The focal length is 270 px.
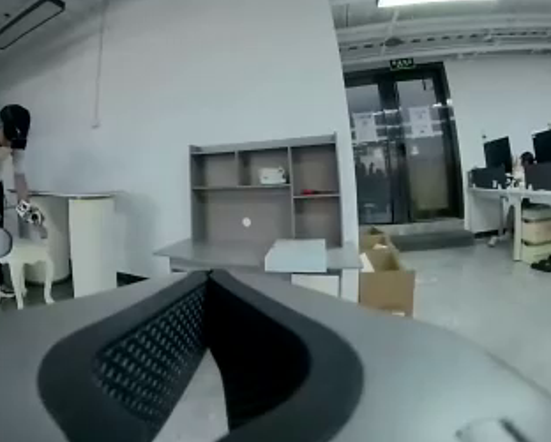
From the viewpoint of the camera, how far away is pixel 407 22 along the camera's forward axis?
2.374 meters

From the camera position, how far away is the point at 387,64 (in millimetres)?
3478

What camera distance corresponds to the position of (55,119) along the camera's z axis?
6.159 ft

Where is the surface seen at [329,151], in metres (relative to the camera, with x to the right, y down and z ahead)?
(0.314, -0.382, 1.498)

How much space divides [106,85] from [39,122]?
1.066m

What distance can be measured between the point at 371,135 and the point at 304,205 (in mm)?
2828

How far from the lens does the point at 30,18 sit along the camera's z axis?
115.9 cm

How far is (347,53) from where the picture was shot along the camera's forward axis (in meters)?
3.294

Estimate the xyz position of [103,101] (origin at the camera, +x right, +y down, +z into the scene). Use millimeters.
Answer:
(-1411, -931, 1738)

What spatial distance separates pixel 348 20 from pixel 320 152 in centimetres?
213.6

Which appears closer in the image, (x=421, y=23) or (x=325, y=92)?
(x=325, y=92)

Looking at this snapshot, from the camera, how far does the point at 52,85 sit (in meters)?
1.842

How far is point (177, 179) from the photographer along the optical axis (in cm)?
170.3

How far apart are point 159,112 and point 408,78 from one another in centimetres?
371.5

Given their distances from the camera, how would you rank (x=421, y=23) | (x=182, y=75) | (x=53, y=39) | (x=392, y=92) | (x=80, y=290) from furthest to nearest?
(x=392, y=92), (x=421, y=23), (x=53, y=39), (x=182, y=75), (x=80, y=290)

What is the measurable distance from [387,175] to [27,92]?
16.036ft

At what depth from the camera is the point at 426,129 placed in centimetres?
367.4

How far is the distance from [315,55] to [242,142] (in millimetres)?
698

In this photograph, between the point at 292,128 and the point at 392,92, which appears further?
the point at 392,92

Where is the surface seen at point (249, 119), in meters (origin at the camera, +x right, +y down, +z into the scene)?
(-0.144, -0.615, 1.550)

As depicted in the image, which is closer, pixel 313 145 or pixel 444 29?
pixel 313 145

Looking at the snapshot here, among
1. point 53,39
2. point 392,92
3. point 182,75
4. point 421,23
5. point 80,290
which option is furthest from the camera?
point 392,92

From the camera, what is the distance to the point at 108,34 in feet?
5.366
